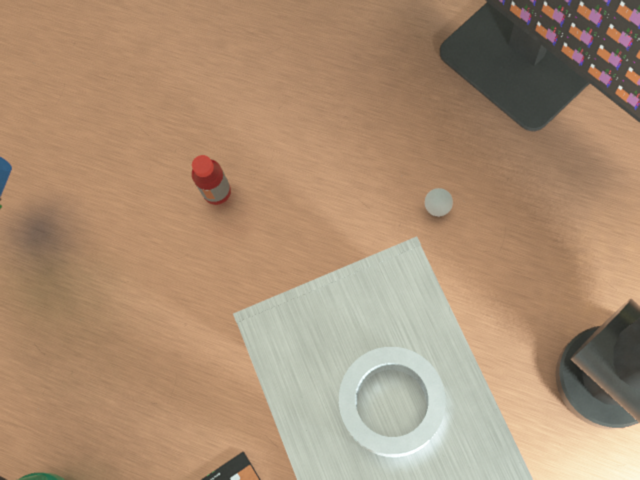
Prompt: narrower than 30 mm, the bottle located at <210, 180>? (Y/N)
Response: N

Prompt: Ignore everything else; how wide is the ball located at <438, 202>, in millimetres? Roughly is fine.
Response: 40

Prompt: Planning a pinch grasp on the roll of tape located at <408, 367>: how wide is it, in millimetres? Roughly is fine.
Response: 109

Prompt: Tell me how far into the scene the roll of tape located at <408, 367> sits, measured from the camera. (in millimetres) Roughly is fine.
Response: 831

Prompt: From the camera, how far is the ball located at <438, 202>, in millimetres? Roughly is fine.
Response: 1187

